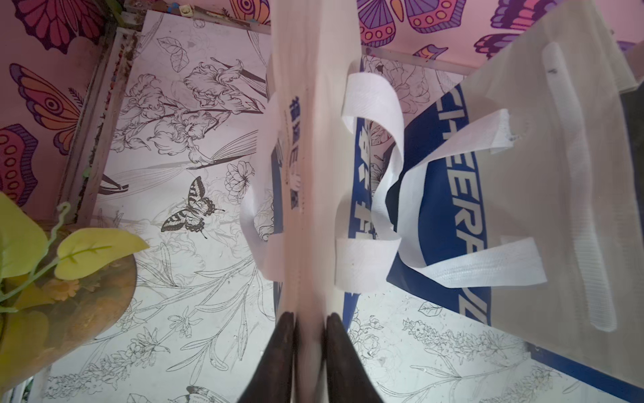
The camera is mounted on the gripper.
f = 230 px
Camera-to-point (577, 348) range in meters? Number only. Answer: 0.127
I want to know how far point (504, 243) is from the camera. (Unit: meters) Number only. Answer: 0.163
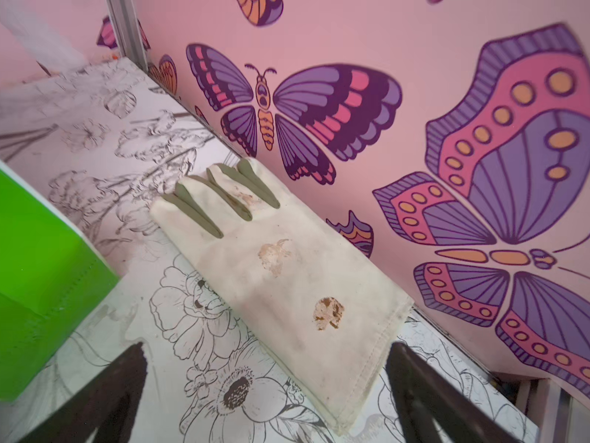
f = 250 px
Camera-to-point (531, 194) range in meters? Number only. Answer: 0.192
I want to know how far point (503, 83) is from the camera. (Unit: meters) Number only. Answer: 0.168
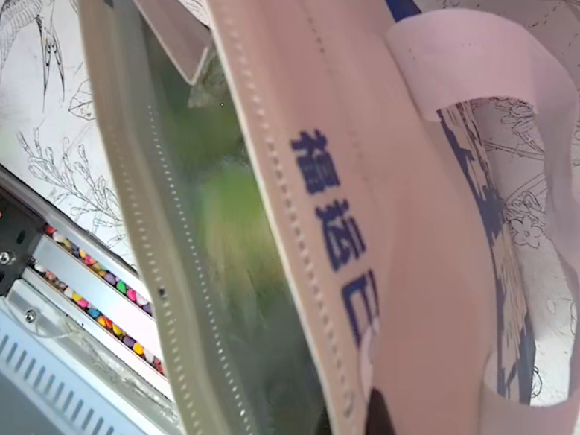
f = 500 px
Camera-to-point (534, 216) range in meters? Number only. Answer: 0.339
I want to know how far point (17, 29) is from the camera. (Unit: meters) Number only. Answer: 0.480
